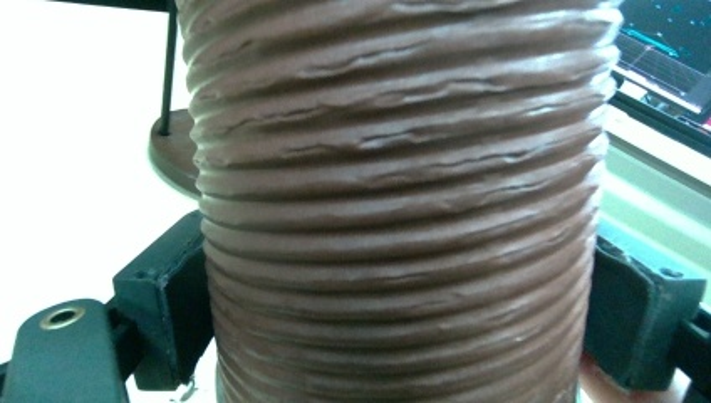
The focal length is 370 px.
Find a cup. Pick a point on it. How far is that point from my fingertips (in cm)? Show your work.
Where the fingertips would meet: at (383, 222), depth ≈ 11.2 cm
Cup: at (403, 193), depth ≈ 4.7 cm
Forward = object depth - fingertip depth = 4.7 - 11.2 = -6.5 cm
Right of the fingertips ≈ -0.3 cm
Down from the fingertips ≈ -0.7 cm
Total distance = √(forward² + right² + down²) = √((-6.5)² + (-0.3)² + (-0.7)²) = 6.5 cm
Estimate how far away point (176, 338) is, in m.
0.07
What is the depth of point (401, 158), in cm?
4.6
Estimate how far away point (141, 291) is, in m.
0.06
